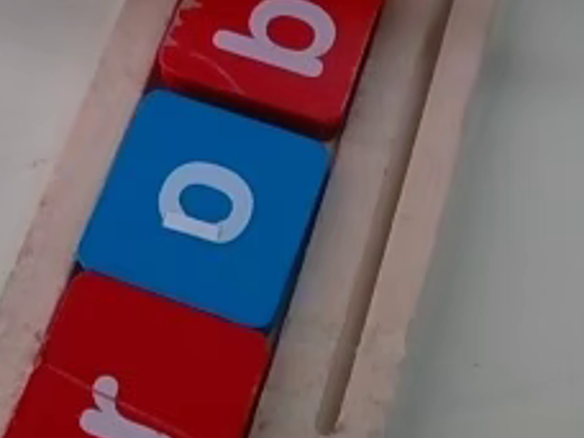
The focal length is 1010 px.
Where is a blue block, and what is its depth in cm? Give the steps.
Location: (203, 219)
Endpoints: (111, 172), (304, 242)
Span in pixels = sqrt((304 - 111)^2 + (242 - 172)^2) = 205 px
Physical span ≈ 3.1 cm
Distance from the camera = focal length * physical span / span in pixels = 1010 * 3.1 / 205 = 15.3 cm
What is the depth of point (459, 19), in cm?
16.8
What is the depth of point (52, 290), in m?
0.150
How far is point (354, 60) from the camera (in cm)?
16.0
